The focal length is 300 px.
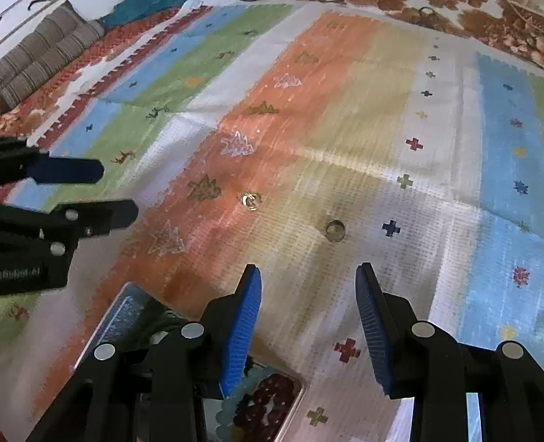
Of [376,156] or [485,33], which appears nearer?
[376,156]

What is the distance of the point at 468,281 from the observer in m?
0.22

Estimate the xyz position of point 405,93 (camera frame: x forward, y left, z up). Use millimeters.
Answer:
(357, -177, 173)

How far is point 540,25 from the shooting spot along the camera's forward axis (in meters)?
0.40

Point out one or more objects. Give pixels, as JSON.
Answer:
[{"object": "round ring", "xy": [336, 230]}, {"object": "metal-rimmed jewelry box", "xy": [279, 431]}, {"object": "folded striped cloth", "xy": [38, 52]}]

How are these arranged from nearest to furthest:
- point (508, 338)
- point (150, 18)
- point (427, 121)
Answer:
point (508, 338) → point (427, 121) → point (150, 18)

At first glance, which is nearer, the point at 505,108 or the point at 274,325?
the point at 274,325

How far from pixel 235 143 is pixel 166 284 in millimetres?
177

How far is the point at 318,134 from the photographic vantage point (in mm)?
333

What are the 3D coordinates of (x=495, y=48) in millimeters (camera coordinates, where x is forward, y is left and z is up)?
(426, -455, 360)

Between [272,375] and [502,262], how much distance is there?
9.03 inches

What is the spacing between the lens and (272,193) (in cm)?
30.2

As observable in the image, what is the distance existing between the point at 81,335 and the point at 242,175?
0.781 feet

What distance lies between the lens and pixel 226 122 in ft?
1.19

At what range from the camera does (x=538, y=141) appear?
28.9 centimetres

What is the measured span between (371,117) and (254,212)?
0.18 m

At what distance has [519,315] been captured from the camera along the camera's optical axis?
0.20m

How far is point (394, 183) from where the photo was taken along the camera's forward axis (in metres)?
0.28
